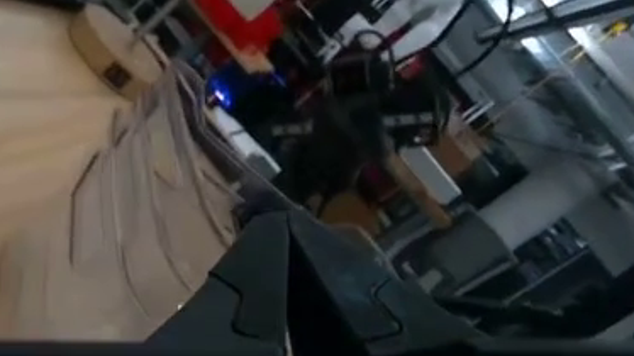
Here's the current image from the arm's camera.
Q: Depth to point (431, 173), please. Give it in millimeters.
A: 2478mm.
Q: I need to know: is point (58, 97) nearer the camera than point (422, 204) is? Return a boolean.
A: True
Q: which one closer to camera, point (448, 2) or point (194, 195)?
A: Point (194, 195).
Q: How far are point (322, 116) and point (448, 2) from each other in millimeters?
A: 1881mm.
